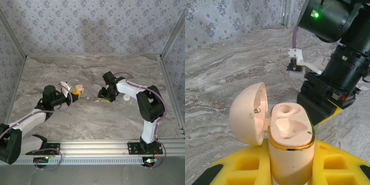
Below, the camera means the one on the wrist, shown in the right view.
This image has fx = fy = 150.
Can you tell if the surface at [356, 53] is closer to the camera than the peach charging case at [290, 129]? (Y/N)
N
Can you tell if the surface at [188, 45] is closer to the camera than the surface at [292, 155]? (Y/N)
N
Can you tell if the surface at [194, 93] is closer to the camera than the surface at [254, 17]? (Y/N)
Y
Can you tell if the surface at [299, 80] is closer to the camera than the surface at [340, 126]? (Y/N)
N
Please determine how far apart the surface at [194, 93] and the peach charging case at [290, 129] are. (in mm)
338
